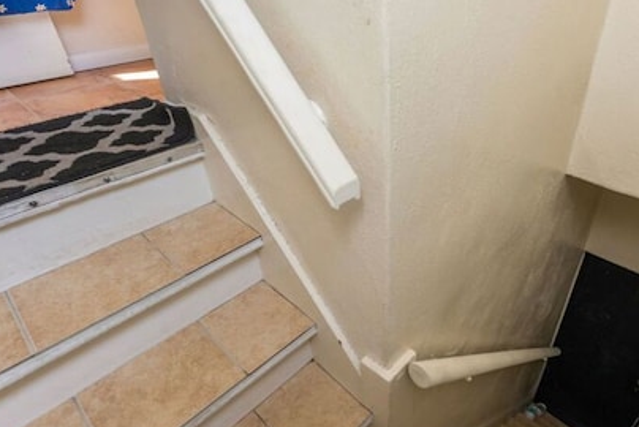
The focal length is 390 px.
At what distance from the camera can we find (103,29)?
244 cm

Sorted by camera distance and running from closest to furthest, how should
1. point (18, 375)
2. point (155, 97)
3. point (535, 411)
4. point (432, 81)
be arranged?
point (432, 81)
point (18, 375)
point (155, 97)
point (535, 411)

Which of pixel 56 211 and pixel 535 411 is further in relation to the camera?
pixel 535 411

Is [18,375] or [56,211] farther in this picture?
[56,211]

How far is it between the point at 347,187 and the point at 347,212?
17 cm

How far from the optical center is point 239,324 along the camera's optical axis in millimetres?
1214

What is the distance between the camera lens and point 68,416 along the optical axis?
3.36ft

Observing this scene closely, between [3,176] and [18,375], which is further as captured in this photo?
[3,176]

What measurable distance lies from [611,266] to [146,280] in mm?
2411

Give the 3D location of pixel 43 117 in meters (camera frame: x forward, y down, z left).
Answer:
(1.70, -0.36, 1.01)

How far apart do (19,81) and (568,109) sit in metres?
2.43

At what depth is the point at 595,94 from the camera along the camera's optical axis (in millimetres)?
1092

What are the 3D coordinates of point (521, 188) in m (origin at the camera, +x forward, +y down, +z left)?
(1.09, -0.08, -0.62)

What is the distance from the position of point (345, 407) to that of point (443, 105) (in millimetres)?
920

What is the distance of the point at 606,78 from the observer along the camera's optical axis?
3.45 feet

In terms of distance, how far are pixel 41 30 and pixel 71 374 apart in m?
1.84

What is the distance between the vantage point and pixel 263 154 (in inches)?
41.4

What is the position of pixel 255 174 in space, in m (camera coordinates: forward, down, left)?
(1.14, -0.11, 0.16)

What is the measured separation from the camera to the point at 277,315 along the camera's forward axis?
4.03ft

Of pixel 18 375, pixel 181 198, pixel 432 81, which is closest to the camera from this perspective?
pixel 432 81

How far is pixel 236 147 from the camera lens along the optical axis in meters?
1.17

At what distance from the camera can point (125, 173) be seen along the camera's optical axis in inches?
47.2

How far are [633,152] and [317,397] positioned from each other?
4.17ft
